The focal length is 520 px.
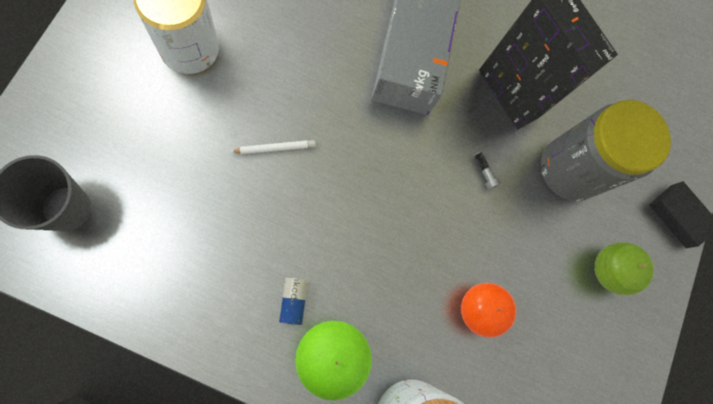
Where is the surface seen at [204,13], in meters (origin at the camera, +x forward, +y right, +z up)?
(0.555, -0.163, 0.203)

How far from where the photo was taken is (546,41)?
1.798 feet

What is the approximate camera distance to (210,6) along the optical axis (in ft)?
2.18

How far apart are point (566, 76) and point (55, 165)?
53.5 centimetres

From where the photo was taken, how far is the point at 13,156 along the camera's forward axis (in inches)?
23.48

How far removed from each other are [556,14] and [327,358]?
0.41 meters

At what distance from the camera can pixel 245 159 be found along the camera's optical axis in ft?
2.06

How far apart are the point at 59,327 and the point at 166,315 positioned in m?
1.04

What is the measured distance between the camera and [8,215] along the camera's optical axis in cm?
51.7

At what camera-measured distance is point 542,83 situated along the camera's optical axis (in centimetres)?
58.7

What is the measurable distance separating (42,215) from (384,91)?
0.42 meters

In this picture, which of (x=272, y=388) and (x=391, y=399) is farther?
(x=272, y=388)

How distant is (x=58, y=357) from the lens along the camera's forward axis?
1.39 meters

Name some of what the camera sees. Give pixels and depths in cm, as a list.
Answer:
- jar (606, 151): 54.0 cm
- can (181, 33): 54.9 cm
- box (545, 58): 56.2 cm
- block (683, 215): 65.7 cm

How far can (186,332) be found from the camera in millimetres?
578

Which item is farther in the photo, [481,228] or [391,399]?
[481,228]

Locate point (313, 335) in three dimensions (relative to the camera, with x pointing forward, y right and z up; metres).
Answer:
(0.537, -0.045, -0.139)

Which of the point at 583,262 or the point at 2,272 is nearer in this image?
the point at 2,272
